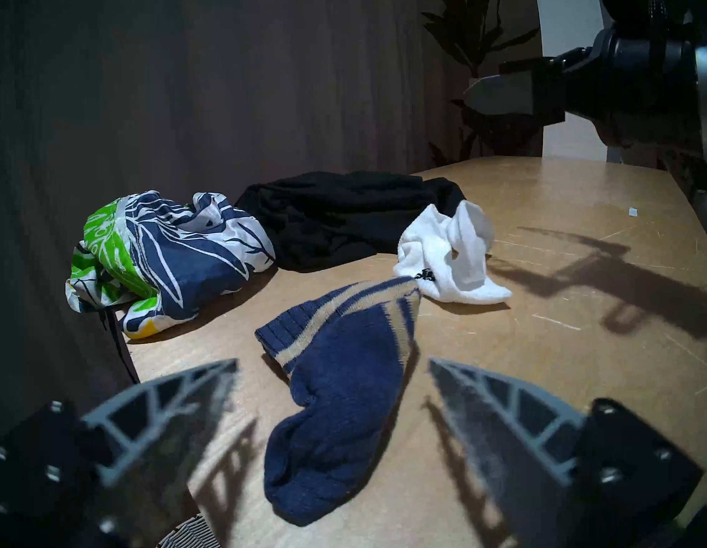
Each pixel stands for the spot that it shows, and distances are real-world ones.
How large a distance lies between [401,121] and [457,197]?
127.8 cm

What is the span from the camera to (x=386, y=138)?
1401 mm

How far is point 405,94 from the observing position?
1.413 metres

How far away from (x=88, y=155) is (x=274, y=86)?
0.641 meters

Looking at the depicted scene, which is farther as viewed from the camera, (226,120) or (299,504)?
(226,120)

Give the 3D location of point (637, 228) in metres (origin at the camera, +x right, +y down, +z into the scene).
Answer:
(0.333, -0.054, 0.311)

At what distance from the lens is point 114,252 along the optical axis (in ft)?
0.679

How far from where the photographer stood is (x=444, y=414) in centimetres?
12.8

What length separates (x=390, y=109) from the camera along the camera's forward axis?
4.509ft

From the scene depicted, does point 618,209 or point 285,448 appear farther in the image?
point 618,209

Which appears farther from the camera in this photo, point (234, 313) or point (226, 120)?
point (226, 120)

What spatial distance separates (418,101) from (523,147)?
559 mm

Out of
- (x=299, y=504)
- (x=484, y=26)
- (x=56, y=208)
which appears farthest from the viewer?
(x=484, y=26)

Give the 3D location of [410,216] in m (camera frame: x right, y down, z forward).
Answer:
(0.060, -0.060, 0.318)

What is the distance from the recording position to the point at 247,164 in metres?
1.032

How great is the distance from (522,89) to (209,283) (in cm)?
23.9

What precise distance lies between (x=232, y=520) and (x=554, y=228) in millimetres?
384

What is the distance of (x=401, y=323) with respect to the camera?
13.8cm

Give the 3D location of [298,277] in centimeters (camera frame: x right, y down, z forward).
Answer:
(-4.9, 0.3, 27.1)

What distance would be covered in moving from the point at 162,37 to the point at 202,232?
0.931 metres

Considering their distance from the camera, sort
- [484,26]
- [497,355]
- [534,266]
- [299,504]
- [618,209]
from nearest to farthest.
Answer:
[299,504], [497,355], [534,266], [618,209], [484,26]

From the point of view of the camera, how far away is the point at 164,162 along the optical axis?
841 mm

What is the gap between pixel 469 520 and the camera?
0.285ft
